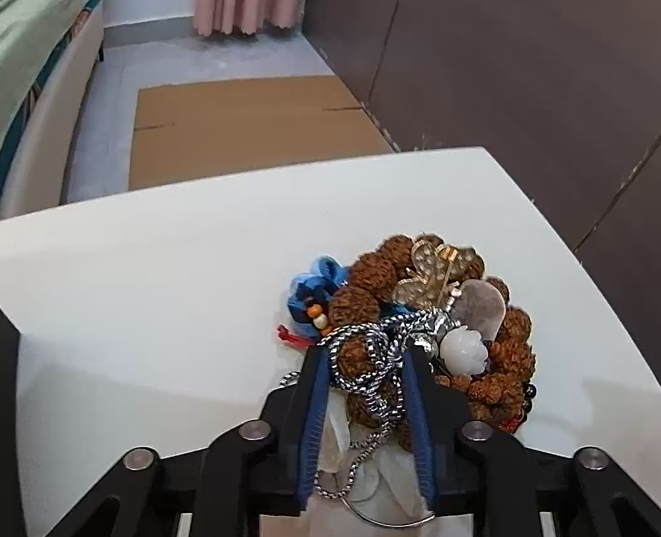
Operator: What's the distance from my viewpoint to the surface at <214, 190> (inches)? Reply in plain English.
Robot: Approximately 7.7 inches.
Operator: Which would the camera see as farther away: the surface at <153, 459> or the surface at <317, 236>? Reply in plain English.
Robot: The surface at <317, 236> lies farther out.
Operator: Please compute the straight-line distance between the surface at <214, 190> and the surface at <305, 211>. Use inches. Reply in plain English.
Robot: About 1.9 inches.
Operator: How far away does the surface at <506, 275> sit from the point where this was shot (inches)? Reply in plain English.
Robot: The camera is 7.5 inches from the surface at <506, 275>.
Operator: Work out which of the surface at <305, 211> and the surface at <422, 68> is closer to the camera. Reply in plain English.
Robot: The surface at <305, 211> is nearer the lens.
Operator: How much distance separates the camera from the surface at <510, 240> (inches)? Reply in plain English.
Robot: Around 8.1 inches.
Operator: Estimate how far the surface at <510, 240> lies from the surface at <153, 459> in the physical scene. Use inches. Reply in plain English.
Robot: Around 8.1 inches.
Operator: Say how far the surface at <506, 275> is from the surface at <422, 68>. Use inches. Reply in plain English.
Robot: Roughly 30.9 inches in a straight line.
